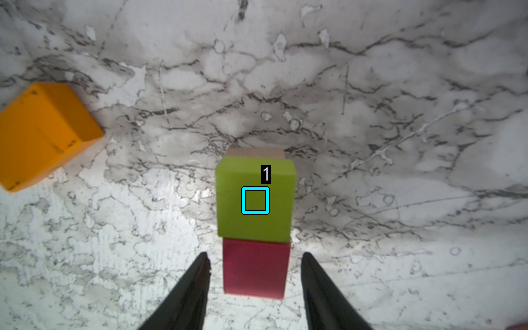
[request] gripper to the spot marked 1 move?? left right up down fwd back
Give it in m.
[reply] right: 0.00, up: 0.04 and back: 0.00
